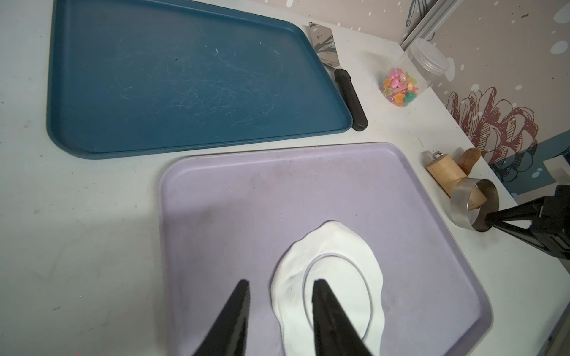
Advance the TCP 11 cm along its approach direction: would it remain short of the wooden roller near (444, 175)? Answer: yes
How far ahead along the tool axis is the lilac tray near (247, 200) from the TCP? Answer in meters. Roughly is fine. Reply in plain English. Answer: The approach depth from the fingertips to the lilac tray near (247, 200) is about 0.12 m.
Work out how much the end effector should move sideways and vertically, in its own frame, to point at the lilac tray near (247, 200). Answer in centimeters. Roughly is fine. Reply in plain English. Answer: The in-plane displacement from the gripper axis to the lilac tray near (247, 200) amounts to 4 cm left and 4 cm down.
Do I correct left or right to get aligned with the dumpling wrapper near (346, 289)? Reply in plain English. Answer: In the photo, the dumpling wrapper near (346, 289) is found to the right of the gripper.
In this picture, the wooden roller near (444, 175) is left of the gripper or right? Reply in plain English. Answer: From the hand's current position, the wooden roller near (444, 175) is to the right.
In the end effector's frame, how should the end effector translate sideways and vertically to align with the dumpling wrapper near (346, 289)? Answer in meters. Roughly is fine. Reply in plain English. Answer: The sideways and vertical offset from the gripper's axis to the dumpling wrapper near (346, 289) is 0.07 m right and 0.11 m down.
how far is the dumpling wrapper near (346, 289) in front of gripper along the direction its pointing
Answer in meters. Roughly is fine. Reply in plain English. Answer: Measured along the approach axis, the fingertips are short of the dumpling wrapper near (346, 289) by 0.08 m.
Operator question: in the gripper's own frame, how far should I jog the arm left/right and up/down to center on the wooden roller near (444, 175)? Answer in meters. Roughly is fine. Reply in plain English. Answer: In the gripper's own frame, pointing the fingers straight at the wooden roller near (444, 175) calls for a shift of 0.28 m right and 0.07 m down.
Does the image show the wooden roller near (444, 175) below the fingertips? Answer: No.
